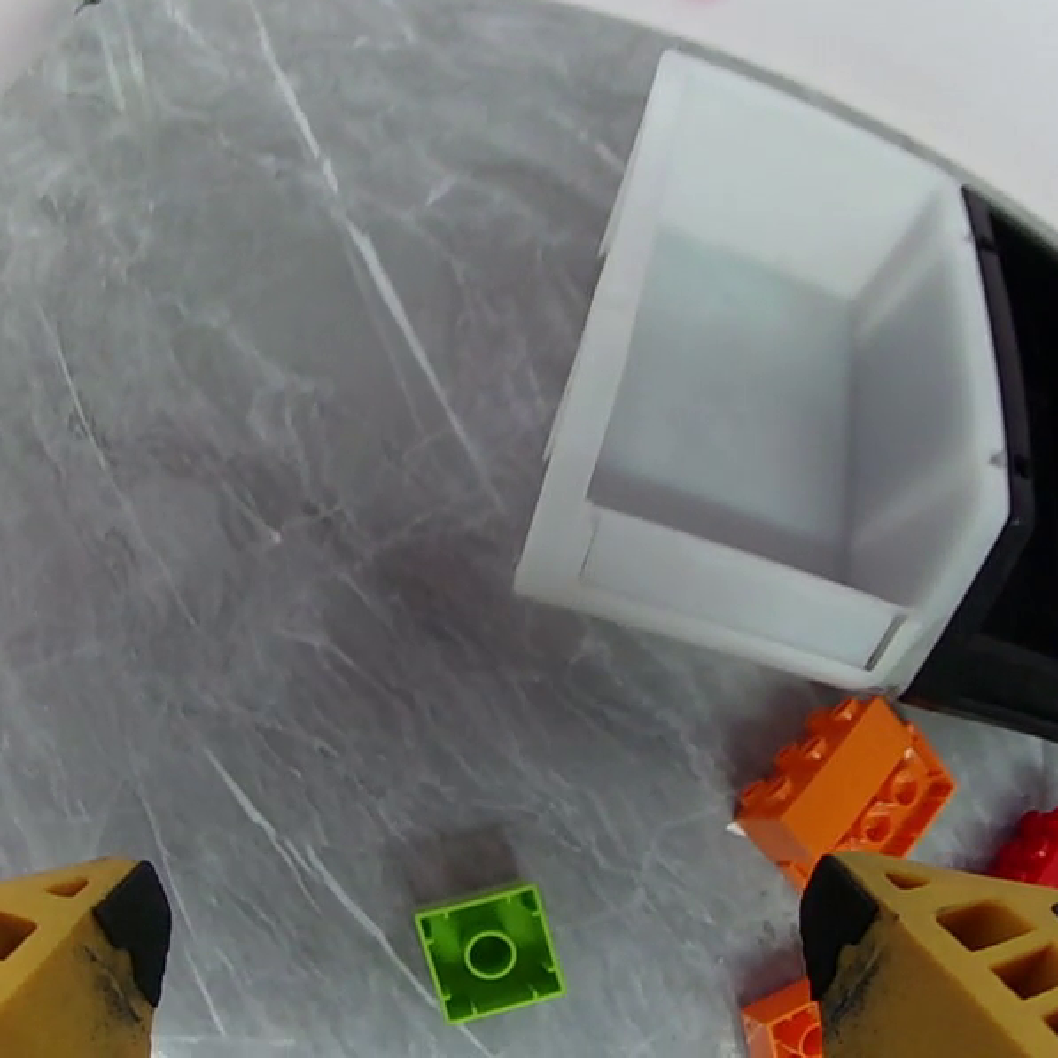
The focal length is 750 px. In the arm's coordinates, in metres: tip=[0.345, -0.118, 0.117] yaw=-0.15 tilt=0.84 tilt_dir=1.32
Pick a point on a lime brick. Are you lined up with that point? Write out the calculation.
Lime brick: pixel (491, 950)
Where the gripper would land if lowered straight down: (447, 856)
Offset right in the picture: about 0.011 m
Offset up in the picture: about -0.025 m
Picture right, in the arm's axes = (cos(yaw), sin(yaw)) = (cos(-0.15), sin(-0.15)) = (0.989, -0.149)
Picture up, in the arm's axes = (-sin(yaw), cos(yaw)) = (0.149, 0.989)
Move = offset right * picture right + offset up * picture up = 0.011 * (0.989, -0.149) + (-0.025) * (0.149, 0.989) = (0.007, -0.026) m
Goal = tip + move = (0.345, -0.118) + (0.007, -0.026) = (0.352, -0.144) m
Distance to move = sqrt(0.007^2 + (-0.026)^2) = 0.027 m
Lined up (within 0.02 m)? 0.027 >= 0.02, so no
